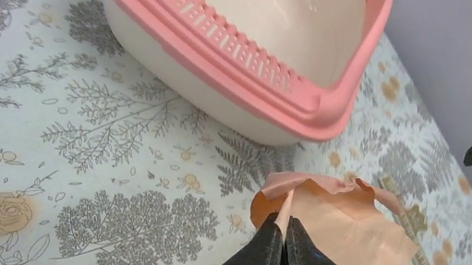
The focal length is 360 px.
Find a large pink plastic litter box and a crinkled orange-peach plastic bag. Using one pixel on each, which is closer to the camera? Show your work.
Large pink plastic litter box: pixel (265, 40), depth: about 48.5 cm
Crinkled orange-peach plastic bag: pixel (337, 212), depth: about 17.7 cm
Depths: 17.7 < 48.5
Answer: crinkled orange-peach plastic bag
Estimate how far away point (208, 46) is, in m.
0.296
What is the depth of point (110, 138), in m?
0.311
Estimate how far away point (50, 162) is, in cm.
27.6
